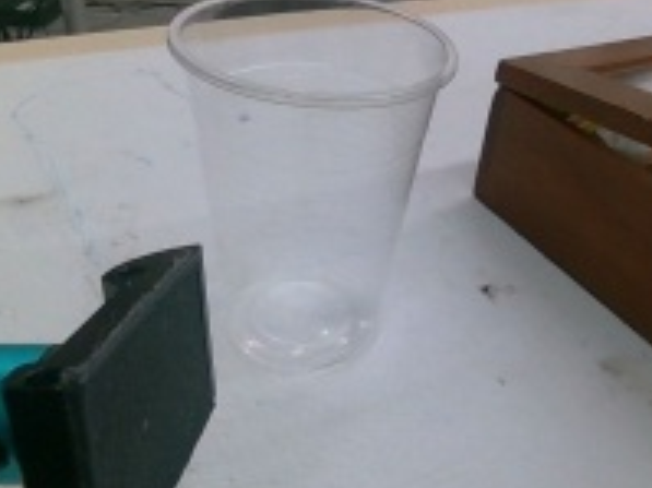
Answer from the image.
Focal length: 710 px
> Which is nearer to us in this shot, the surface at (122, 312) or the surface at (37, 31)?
surface at (122, 312)
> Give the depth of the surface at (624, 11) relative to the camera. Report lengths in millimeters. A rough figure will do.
526
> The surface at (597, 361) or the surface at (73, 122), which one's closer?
surface at (597, 361)
